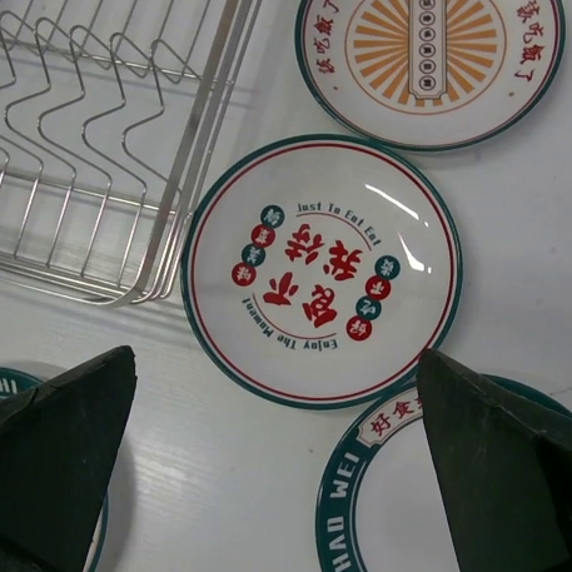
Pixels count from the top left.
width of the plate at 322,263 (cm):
20
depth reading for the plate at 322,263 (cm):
37
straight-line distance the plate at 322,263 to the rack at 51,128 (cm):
26
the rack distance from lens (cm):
41
